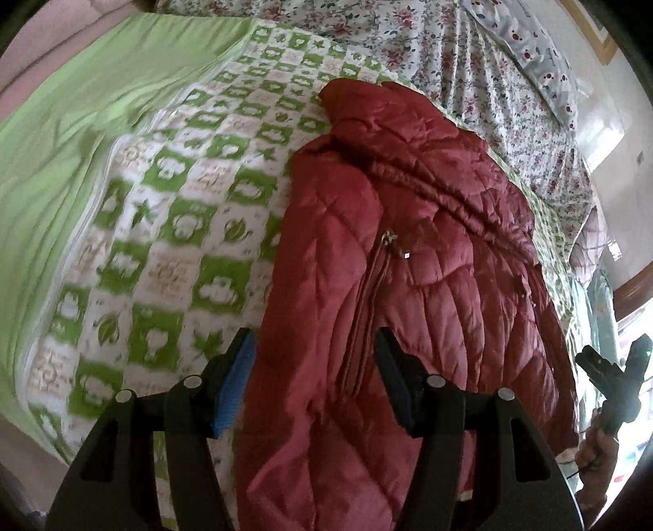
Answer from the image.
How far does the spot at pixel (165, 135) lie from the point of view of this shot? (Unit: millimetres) roughly 201mm
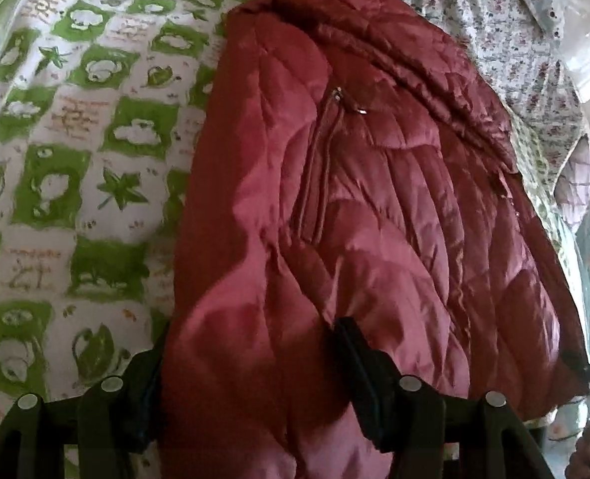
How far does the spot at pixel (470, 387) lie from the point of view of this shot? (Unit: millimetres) roughly 188mm
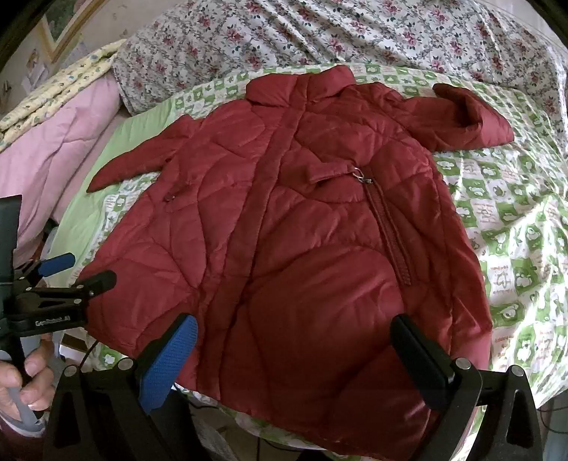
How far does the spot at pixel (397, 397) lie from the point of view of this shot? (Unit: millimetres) roughly 96mm
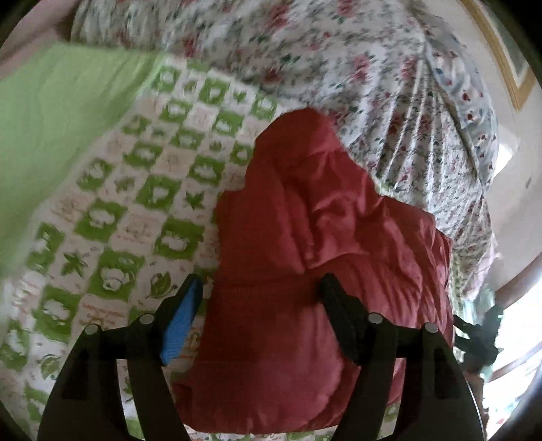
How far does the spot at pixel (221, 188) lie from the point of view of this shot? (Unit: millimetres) roughly 239mm
